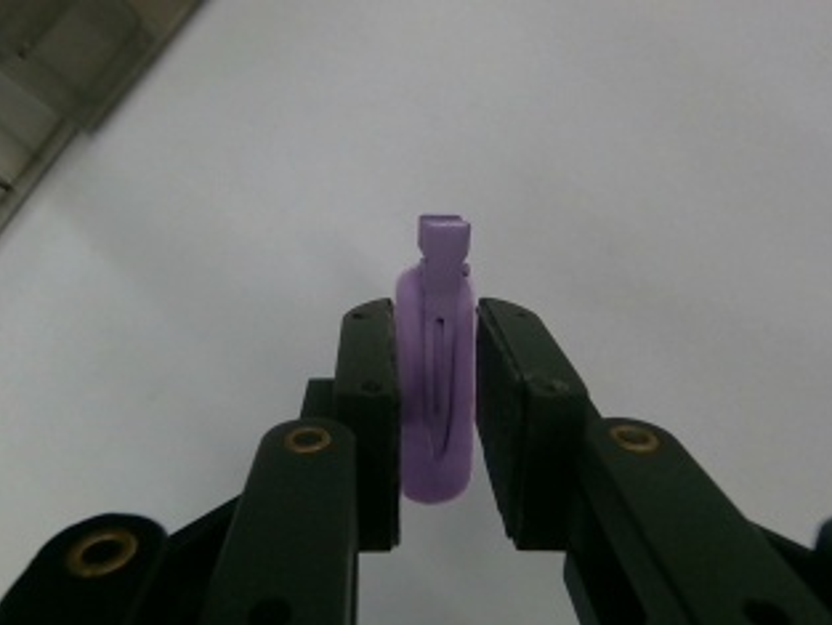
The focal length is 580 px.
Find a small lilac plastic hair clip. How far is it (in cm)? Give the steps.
Location: (434, 325)
Endpoints: (435, 216), (435, 501)
Size in pixels = 501 - 216 = 285 px
True size: about 4.8 cm
Distance from the camera = focal length * true size / size in pixels = 580 * 4.8 / 285 = 9.8 cm
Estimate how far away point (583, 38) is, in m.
0.162
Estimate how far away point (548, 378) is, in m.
0.078
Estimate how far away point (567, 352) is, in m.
0.153
